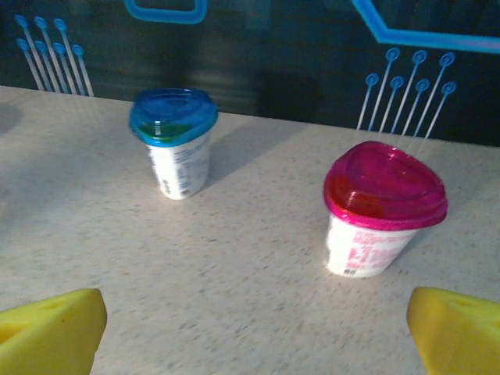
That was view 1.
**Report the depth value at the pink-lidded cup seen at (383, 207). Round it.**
From where the picture was taken, the pink-lidded cup seen at (383, 207) is about 23 cm away.

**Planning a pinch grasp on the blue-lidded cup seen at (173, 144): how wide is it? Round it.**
A grasp on the blue-lidded cup seen at (173, 144) requires a jaw opening of about 8 cm.

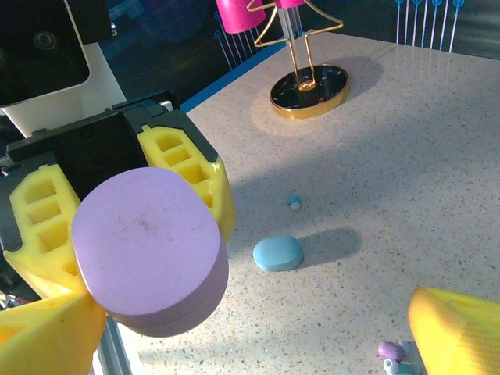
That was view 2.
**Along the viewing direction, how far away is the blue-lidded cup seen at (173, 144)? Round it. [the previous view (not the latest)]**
Relative to the camera, the blue-lidded cup seen at (173, 144) sits at a depth of 31 cm.

